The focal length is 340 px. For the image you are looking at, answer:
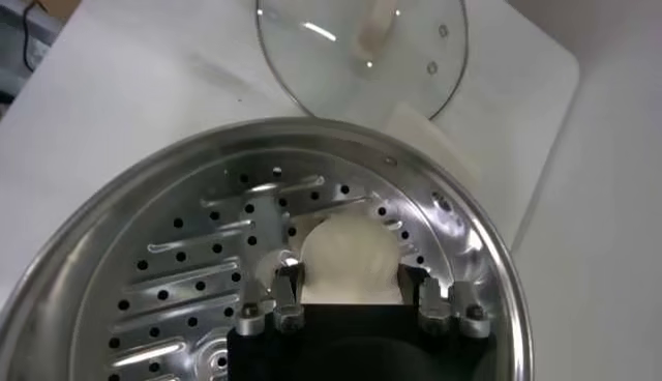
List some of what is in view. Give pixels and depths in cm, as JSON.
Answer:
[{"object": "bun", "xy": [350, 264], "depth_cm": 22.9}]

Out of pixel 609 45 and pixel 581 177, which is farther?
pixel 609 45

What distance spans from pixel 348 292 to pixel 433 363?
0.103m

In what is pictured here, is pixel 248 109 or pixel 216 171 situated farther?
pixel 248 109

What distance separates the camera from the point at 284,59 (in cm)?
40.3

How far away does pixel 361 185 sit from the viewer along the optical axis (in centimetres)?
27.2

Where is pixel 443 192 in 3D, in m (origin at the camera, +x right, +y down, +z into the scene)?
(0.081, 0.000, 0.253)

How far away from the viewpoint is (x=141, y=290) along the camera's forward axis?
0.227 meters

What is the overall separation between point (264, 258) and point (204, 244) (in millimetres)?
47

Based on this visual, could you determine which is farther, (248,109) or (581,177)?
(581,177)

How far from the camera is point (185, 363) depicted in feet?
0.762

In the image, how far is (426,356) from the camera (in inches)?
5.10

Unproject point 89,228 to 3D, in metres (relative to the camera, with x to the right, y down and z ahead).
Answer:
(-0.143, 0.021, 0.196)

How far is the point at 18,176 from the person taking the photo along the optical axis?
13.12 inches

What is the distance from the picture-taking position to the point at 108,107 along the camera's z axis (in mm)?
355

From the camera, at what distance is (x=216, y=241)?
9.48 inches

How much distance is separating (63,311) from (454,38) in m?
0.501

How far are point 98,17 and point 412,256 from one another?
0.400m
